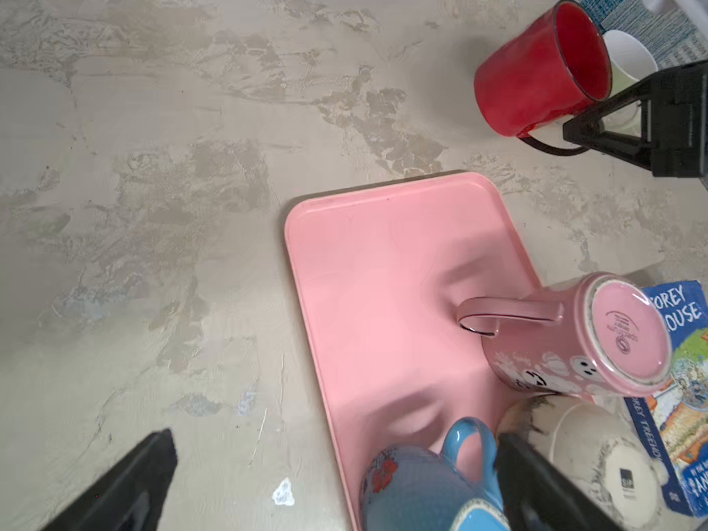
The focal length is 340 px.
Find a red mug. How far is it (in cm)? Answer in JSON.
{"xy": [546, 76], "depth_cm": 31.1}
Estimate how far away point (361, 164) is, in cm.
39.8
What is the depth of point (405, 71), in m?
0.475
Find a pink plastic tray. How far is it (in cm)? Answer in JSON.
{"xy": [397, 250], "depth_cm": 36.5}
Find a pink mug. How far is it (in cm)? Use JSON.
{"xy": [580, 339], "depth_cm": 24.7}
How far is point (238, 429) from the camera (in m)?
0.275
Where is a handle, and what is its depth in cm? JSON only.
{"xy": [485, 314], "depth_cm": 30.8}
